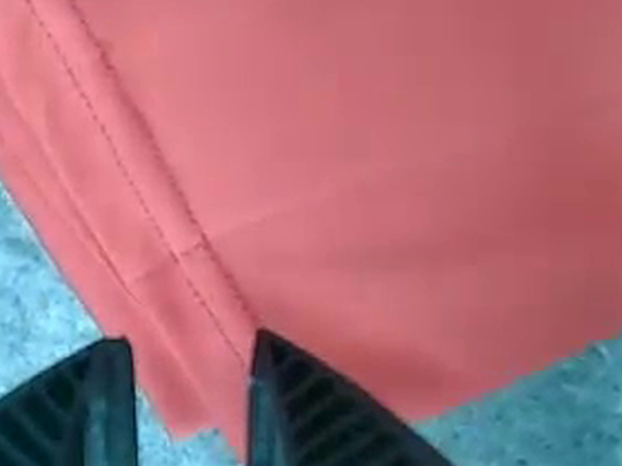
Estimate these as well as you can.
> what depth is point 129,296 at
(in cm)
About 20.1 centimeters from the camera.
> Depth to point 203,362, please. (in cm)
It's roughly 20.9 centimeters from the lens.
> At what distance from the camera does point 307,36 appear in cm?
The camera is 18.5 centimeters from point 307,36.
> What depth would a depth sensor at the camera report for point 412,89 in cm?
Close to 19.2 centimeters.
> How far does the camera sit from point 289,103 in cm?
19.0 centimeters, roughly.
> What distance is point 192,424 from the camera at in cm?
It's 21.4 centimeters away.
